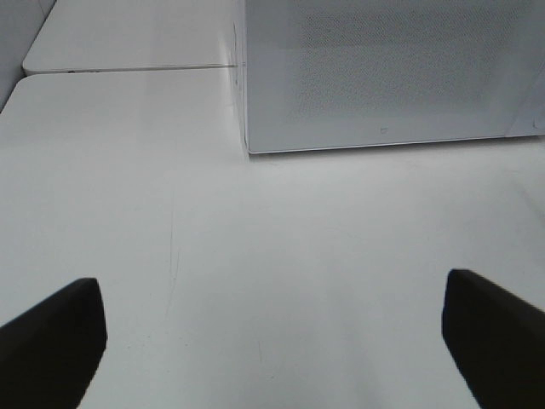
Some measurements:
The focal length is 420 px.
Measured from the camera, the surface at column 390, row 335 is 368mm away.
In this image, the depth of the surface at column 536, row 126 is roughly 525mm.
In this image, the depth of the surface at column 496, row 49 is roughly 435mm.
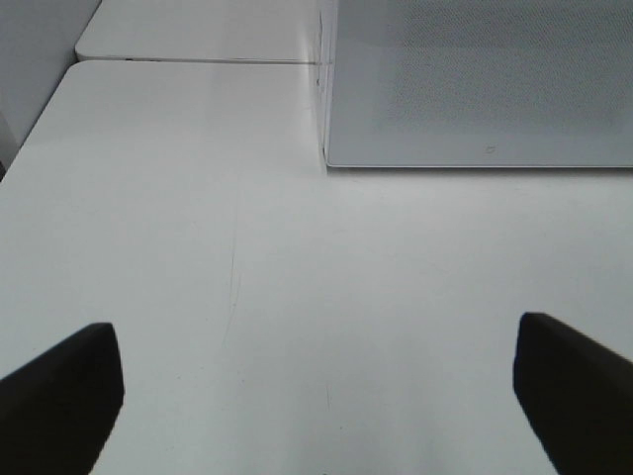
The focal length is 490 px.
Measured from the camera, the surface at column 498, row 45 is 435mm away.
In this image, the depth of the surface at column 472, row 224 is roughly 500mm.
In this image, the depth of the surface at column 347, row 458 is roughly 345mm.
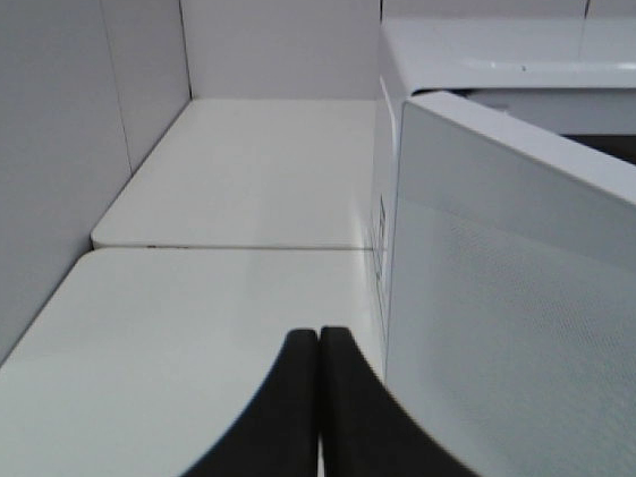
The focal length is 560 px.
Measured from the camera, the surface at column 627, row 394 is 245mm away.
In this image, the depth of the surface at column 531, row 13 is roughly 1003mm.
In this image, the depth of the surface at column 108, row 355 is roughly 524mm.
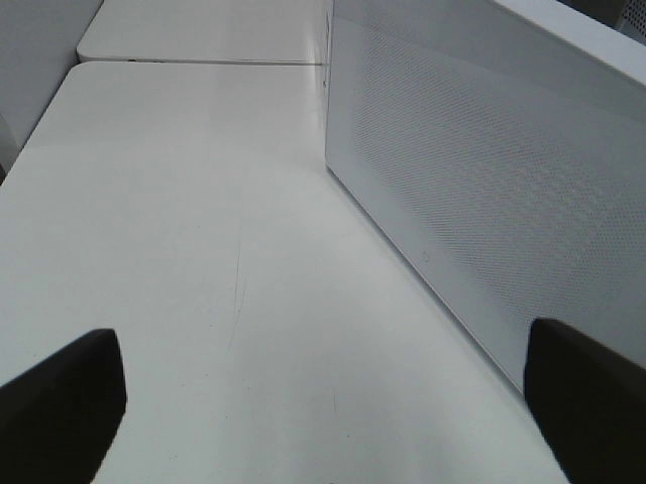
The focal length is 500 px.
Measured from the camera, the surface at column 312, row 250 is 477mm away.
In this image, the depth of the surface at column 377, row 82 is roughly 405mm.
In this image, the depth of the surface at column 176, row 347 is roughly 404mm.
